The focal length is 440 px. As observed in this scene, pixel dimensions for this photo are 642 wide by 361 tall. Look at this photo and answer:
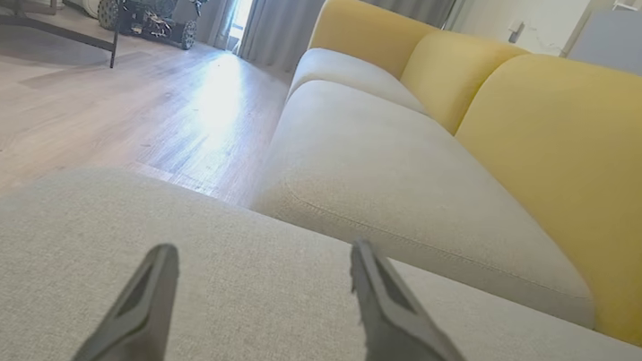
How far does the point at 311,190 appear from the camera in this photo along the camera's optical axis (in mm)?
686

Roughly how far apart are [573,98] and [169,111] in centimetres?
142.9

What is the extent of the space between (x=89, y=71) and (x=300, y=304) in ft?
6.55

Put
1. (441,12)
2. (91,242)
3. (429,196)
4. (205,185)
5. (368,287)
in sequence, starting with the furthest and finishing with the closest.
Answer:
(441,12), (205,185), (429,196), (91,242), (368,287)

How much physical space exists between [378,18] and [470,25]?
0.62 meters

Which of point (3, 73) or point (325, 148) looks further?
point (3, 73)

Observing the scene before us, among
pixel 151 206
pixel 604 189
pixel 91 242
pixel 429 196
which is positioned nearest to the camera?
pixel 91 242

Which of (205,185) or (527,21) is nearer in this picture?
(205,185)

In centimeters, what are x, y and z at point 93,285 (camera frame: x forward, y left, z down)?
(28.7, 16.0, 7.4)

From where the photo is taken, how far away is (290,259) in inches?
16.22

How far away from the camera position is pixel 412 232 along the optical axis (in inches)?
26.75

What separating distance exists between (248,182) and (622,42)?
1.29 meters

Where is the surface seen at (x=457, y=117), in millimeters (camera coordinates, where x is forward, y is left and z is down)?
(1786, -515, -236)

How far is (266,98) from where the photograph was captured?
8.701ft

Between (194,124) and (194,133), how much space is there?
0.11 meters

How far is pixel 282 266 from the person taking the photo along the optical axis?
15.44 inches

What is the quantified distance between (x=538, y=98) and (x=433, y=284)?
0.95 metres

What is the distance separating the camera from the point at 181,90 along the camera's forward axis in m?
2.18

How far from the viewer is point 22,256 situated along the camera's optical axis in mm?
291

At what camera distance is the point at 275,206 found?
2.212 feet

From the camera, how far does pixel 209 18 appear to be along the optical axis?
141.87 inches

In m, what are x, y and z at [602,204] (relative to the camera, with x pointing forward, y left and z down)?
(0.865, -0.512, 0.047)

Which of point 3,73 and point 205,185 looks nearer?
point 205,185
